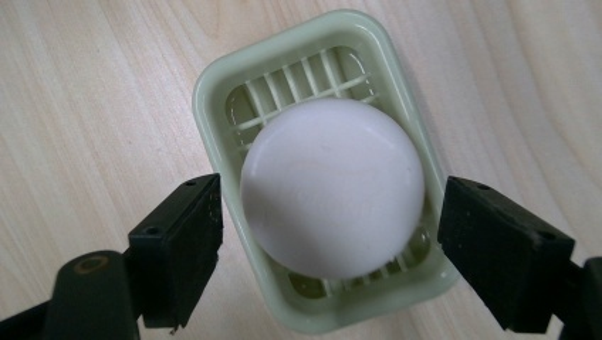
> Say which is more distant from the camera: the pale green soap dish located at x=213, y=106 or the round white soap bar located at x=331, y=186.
the pale green soap dish
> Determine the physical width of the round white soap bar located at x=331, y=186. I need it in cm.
6.2 centimeters
